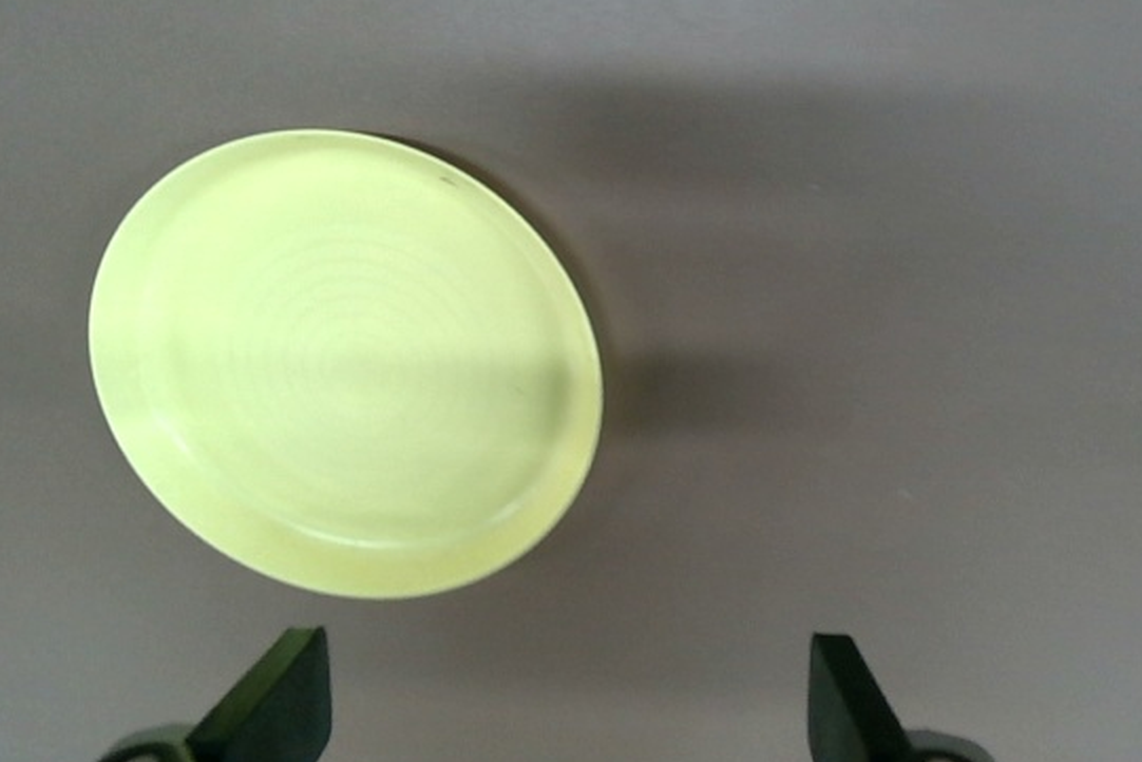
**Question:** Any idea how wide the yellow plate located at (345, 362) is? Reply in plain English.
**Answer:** The span of the yellow plate located at (345, 362) from edge to edge is 19 cm.

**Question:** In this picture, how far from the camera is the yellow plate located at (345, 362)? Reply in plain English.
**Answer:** The yellow plate located at (345, 362) is at a depth of 31 cm.

